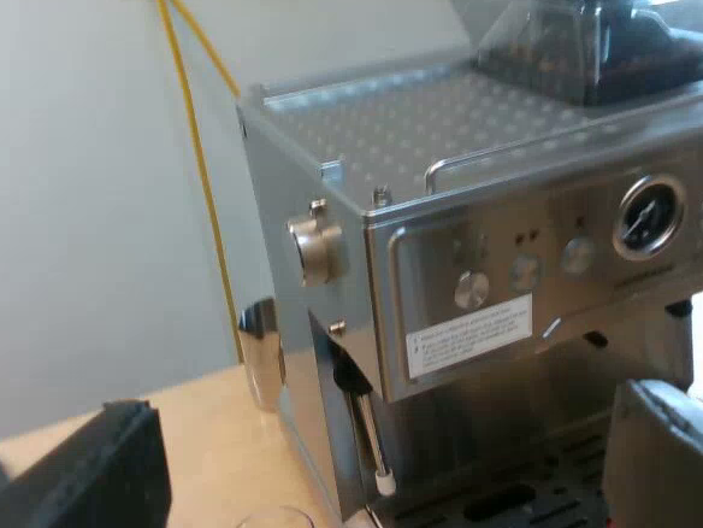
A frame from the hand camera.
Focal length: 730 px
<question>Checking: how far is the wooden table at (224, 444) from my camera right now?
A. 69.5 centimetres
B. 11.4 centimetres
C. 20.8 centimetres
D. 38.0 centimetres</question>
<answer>A</answer>
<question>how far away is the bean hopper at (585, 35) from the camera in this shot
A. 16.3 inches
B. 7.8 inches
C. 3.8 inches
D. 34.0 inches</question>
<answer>A</answer>
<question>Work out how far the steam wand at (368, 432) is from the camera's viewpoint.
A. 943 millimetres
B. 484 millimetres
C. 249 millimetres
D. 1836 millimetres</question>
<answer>B</answer>
